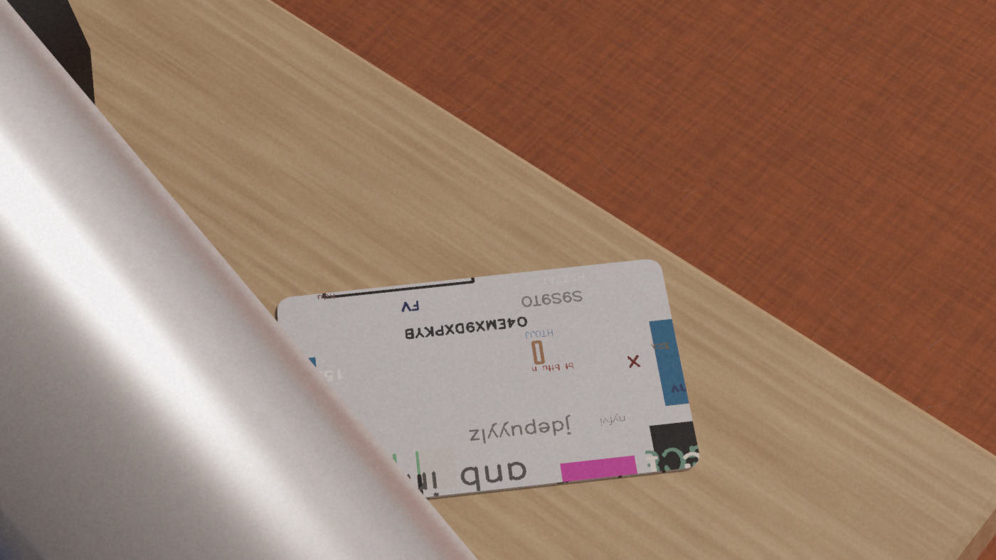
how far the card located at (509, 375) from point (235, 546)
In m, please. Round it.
approximately 0.24 m
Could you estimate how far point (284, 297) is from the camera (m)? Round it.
approximately 0.42 m
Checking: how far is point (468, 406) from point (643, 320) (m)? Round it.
approximately 0.04 m
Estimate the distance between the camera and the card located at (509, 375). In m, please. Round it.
approximately 0.40 m
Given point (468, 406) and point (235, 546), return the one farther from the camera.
point (468, 406)
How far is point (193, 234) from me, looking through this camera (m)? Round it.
approximately 0.18 m
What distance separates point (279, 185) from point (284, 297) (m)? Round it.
approximately 0.03 m
